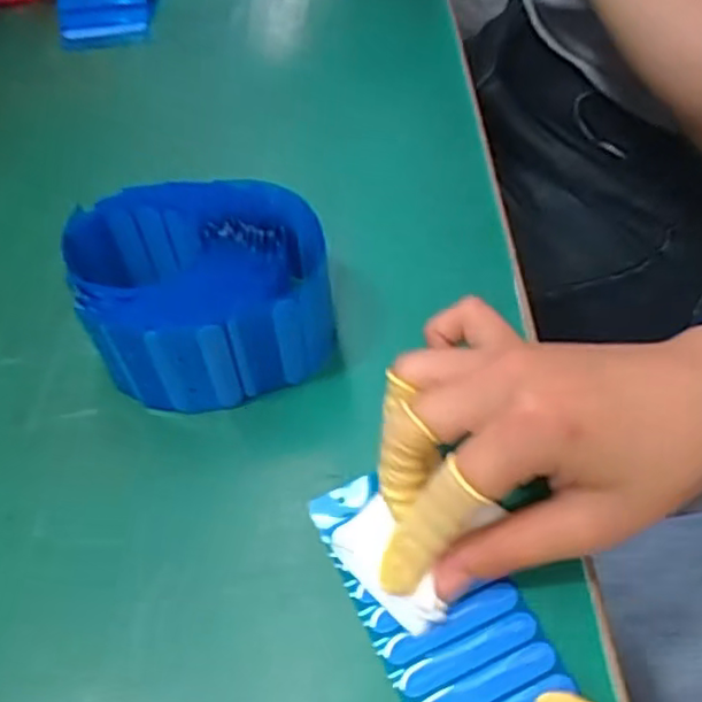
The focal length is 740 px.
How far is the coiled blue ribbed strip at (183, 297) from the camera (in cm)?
30.6
